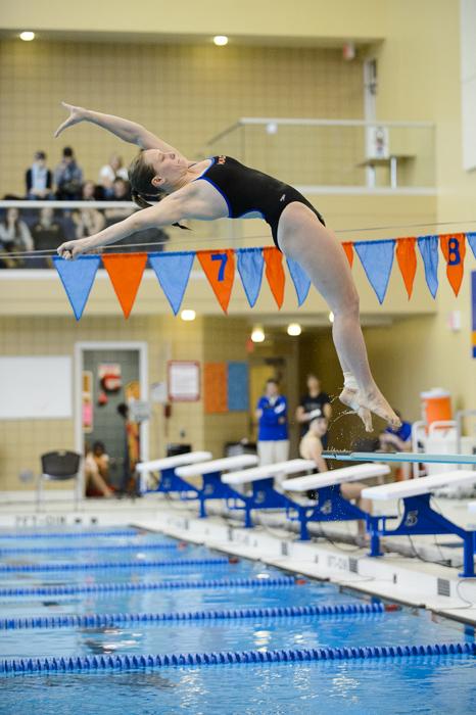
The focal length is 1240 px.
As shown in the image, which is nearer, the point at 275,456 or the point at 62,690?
the point at 62,690

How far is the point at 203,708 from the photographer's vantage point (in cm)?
698

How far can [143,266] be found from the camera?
31.9 feet

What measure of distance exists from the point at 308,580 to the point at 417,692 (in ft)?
14.1

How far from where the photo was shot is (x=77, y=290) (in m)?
9.29

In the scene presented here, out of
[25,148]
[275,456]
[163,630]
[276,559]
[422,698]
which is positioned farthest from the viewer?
[25,148]

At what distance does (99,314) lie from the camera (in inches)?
731

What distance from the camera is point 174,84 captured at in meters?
21.3

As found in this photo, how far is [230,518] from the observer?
16844 millimetres

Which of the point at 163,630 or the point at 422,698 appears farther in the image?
the point at 163,630

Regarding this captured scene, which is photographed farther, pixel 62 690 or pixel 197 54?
pixel 197 54

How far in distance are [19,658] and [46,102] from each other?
14144 millimetres

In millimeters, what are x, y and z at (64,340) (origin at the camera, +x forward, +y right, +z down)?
(19797, -2769, -270)

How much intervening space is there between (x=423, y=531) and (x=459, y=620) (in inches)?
66.5

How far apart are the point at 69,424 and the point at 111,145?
4890 mm

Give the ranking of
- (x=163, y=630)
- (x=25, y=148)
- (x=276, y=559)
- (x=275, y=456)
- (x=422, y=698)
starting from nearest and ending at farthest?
(x=422, y=698)
(x=163, y=630)
(x=276, y=559)
(x=275, y=456)
(x=25, y=148)

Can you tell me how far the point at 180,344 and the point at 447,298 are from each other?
14.7 ft

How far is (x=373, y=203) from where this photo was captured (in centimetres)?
1862

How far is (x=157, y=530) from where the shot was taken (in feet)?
53.7

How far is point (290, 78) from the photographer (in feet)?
71.0

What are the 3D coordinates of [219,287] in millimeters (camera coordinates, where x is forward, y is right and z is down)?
(10234, -156, -578)

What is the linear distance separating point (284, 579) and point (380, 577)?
38.7 inches

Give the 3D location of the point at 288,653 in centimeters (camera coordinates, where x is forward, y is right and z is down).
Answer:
(834, 34, 199)
